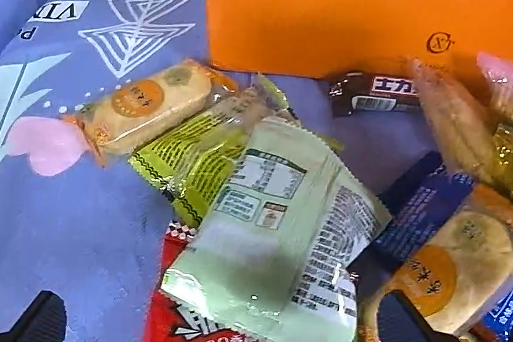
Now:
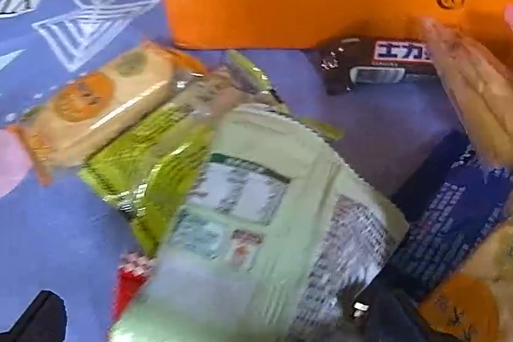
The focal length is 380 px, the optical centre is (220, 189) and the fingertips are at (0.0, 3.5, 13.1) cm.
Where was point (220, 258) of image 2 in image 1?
[254, 221]
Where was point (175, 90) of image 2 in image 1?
[212, 101]
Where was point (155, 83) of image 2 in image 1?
[198, 94]
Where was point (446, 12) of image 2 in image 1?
[433, 55]
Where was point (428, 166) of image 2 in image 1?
[409, 175]
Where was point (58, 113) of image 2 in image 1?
[115, 109]
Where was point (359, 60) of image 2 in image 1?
[360, 90]
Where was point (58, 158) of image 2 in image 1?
[112, 147]
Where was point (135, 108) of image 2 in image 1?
[179, 112]
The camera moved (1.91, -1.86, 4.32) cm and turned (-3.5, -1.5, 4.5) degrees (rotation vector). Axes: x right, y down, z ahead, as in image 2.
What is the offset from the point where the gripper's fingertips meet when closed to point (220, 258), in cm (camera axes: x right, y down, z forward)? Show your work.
Same point in image 1: (254, 221)
Lens distortion: small
With the camera's turn undone = (254, 221) rotated by (3.5, 1.5, -4.5) degrees = (265, 195)
Parallax in y = 195 - 258 = -63 px
Pixels from centre = 195 - 189 = 6 px
Depth = (focal length * move down - pixels from centre * move ahead) / parallax = (380 * (-1.86) - 6 * 4.32) / (-63) = (-706.8 - 25.92) / (-63) = -732.72 / (-63) = 11.6 cm
Right of the camera = (x - centre x) * depth / focal length = (220 - 220) * 11.6 / 380 = 0.0 cm
Down from the camera = (y - centre y) * depth / focal length = (258 - 189) * 11.6 / 380 = 2.1 cm
Offset = (right, down, depth) - fingertips = (0.0, 2.1, 11.6) - (0.0, 3.5, 13.1) = (0.0, -1.4, -1.5) cm
Would the fingertips close on that exact spot? maybe
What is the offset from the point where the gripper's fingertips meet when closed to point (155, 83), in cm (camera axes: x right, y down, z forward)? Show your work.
Same point in image 1: (198, 94)
Lens distortion: small
With the camera's turn undone = (198, 94) rotated by (3.5, 1.5, -4.5) degrees = (199, 71)
Parallax in x = 199 - 155 = 44 px
Pixels from centre = 199 - 220 = -21 px
Depth = (focal length * move right - pixels from centre * move ahead) / parallax = (380 * 1.91 - (-21) * 4.32) / 44 = (725.8 - (-90.72)) / 44 = 816.52 / 44 = 18.6 cm
Right of the camera ≈ -3.3 cm
Down from the camera ≈ -5.4 cm
Offset = (right, down, depth) - fingertips = (-3.3, -5.4, 18.6) - (0.0, 3.5, 13.1) = (-3.3, -8.9, 5.5) cm
Would the fingertips close on that exact spot? no
